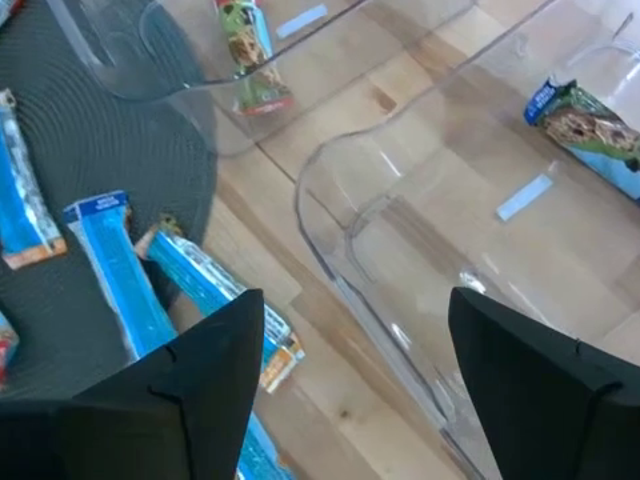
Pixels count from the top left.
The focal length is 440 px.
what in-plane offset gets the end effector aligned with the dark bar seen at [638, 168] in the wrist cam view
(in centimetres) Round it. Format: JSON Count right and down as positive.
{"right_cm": 17, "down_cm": -1}
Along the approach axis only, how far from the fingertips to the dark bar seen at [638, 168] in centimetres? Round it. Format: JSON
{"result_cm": 15}
